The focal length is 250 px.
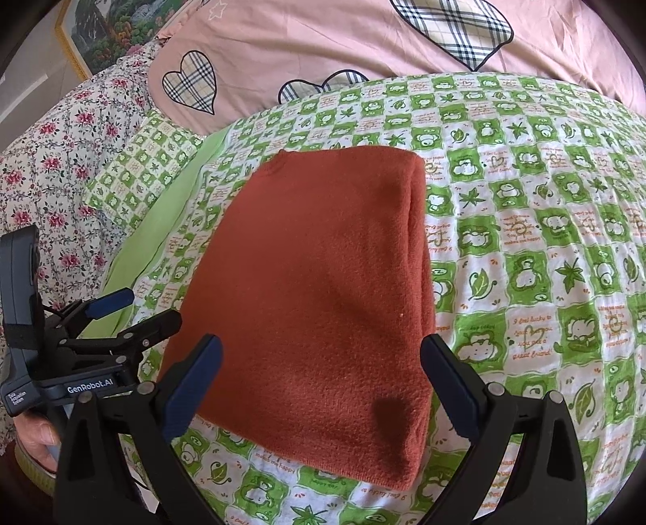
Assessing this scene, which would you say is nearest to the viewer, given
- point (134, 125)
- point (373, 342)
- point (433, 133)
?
point (373, 342)

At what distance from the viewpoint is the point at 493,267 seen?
0.16 meters

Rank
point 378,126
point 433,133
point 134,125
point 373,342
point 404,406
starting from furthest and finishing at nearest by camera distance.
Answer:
point 134,125 → point 378,126 → point 433,133 → point 373,342 → point 404,406

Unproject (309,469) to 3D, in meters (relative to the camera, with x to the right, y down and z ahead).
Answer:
(-0.007, 0.141, 0.130)

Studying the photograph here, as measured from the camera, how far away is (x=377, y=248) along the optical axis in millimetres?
169

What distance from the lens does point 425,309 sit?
14.7cm

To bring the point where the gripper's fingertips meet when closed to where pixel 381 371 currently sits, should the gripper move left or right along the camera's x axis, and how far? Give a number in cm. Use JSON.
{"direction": "right", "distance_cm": 3.2}

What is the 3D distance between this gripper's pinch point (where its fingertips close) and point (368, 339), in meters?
0.03

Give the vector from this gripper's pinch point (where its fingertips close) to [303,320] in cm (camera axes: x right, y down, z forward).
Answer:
(-1.3, 0.0, 3.4)

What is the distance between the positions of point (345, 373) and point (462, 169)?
9.33 inches

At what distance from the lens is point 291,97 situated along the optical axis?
17.27 inches

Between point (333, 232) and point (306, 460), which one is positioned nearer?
point (306, 460)

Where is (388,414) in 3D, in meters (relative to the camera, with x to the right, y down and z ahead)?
(0.036, 0.080, 0.113)

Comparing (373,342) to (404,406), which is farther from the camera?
(373,342)

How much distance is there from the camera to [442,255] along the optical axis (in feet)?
0.63

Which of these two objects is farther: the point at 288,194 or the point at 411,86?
the point at 411,86

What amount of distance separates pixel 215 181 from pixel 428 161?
0.36 meters

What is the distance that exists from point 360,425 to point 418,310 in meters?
0.08

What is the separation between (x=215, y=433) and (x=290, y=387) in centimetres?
10.4

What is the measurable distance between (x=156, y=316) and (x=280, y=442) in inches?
4.73

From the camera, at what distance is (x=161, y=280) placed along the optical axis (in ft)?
1.11

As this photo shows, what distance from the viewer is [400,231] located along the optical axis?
16.4cm

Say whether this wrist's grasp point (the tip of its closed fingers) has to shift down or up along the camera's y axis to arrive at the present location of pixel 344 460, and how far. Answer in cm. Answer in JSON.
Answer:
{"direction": "down", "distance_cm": 7.2}

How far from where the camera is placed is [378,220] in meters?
0.18

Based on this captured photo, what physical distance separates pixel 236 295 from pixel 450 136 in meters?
0.29

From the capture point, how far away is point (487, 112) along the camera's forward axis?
223mm

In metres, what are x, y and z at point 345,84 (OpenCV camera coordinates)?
(0.047, -0.348, 0.382)
